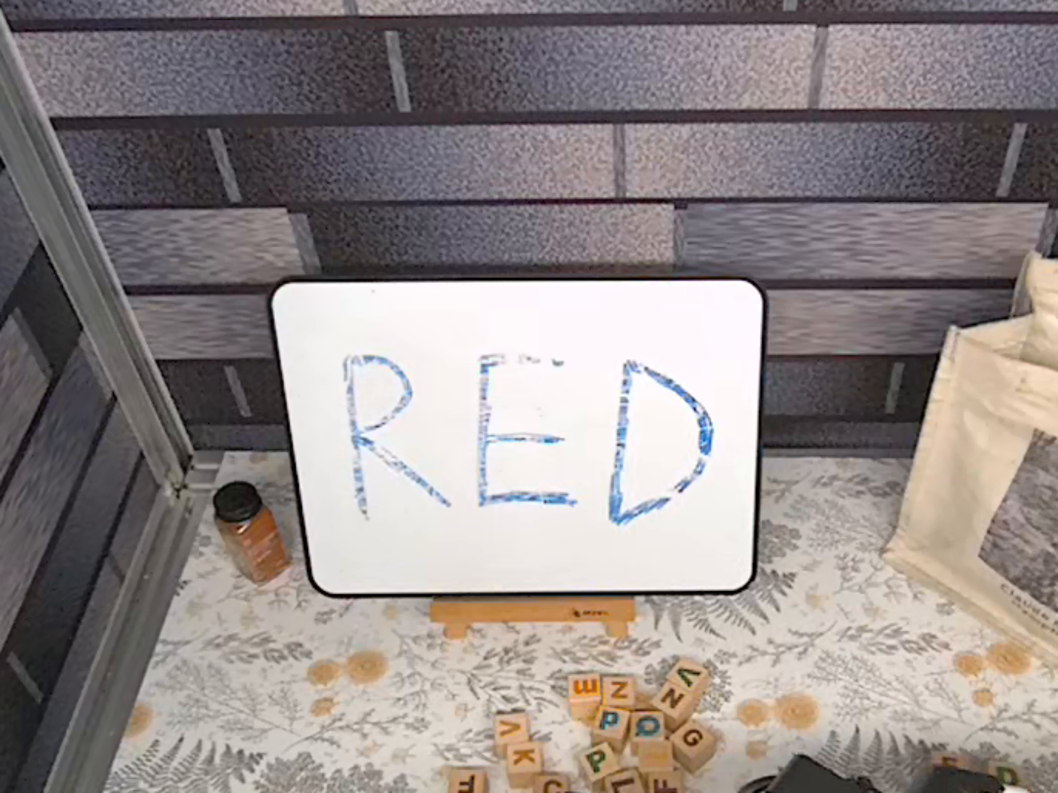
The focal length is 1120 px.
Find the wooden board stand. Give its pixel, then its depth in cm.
(617, 616), 105.8 cm
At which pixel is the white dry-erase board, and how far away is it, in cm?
(457, 435), 98.4 cm
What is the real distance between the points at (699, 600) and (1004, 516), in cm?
30.2
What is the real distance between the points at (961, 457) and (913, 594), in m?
0.174
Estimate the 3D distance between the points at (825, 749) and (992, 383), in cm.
35.0
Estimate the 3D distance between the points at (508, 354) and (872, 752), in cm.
47.7
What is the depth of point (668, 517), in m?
1.017
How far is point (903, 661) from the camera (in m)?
1.074
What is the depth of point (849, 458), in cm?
124.7
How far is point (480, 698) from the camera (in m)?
1.040
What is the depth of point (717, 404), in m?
0.972
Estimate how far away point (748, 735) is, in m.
1.021
